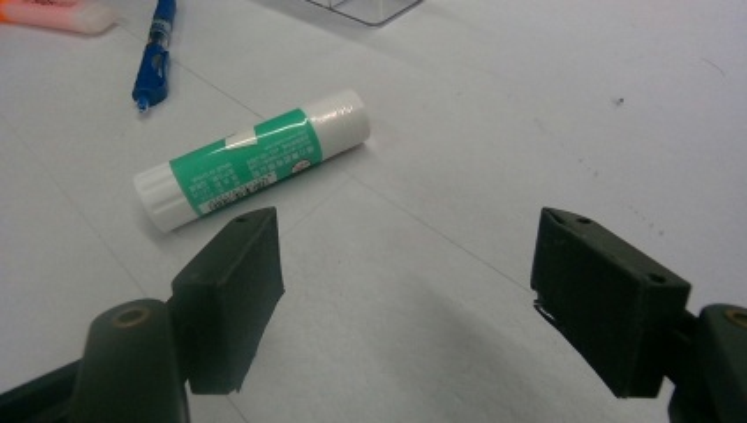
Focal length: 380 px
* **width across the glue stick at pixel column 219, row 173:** 2 cm.
